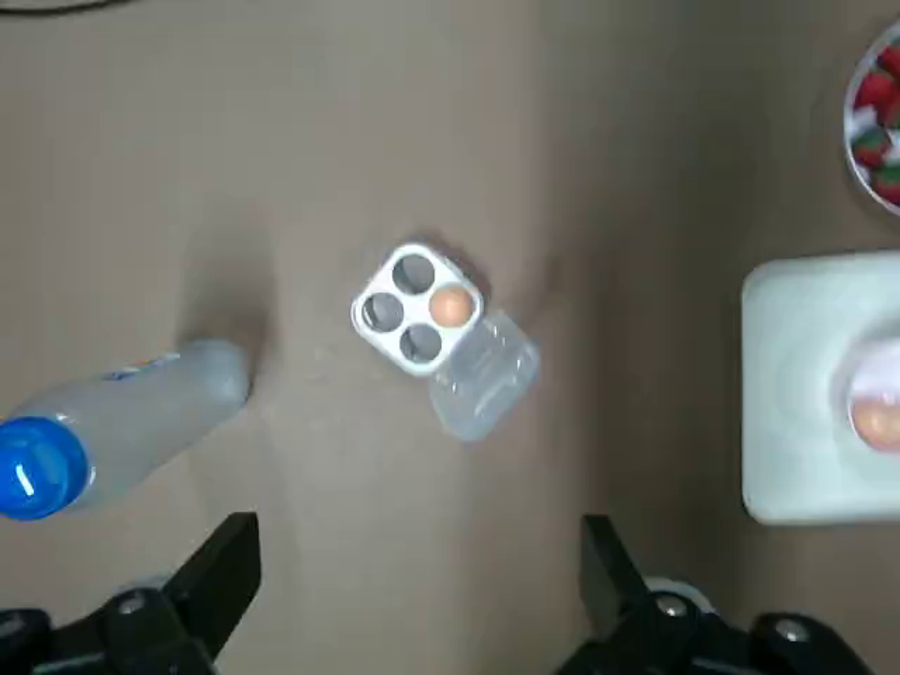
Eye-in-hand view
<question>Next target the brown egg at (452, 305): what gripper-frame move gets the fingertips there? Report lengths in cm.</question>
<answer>right: 0.2; up: 4.3; forward: 34.4</answer>
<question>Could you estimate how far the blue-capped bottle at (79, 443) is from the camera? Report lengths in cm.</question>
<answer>33.5</answer>
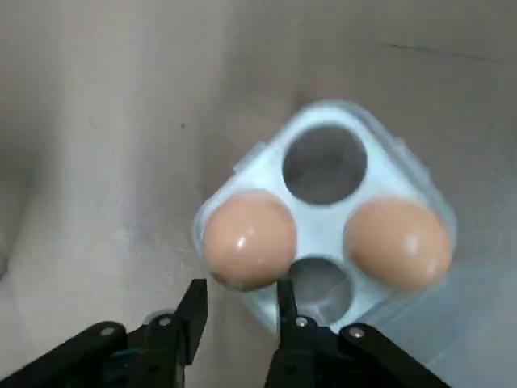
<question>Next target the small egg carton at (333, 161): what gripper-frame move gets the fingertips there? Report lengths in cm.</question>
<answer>right: 4.9; up: 6.8; forward: 2.9</answer>
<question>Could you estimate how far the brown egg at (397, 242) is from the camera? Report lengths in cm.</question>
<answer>12.5</answer>
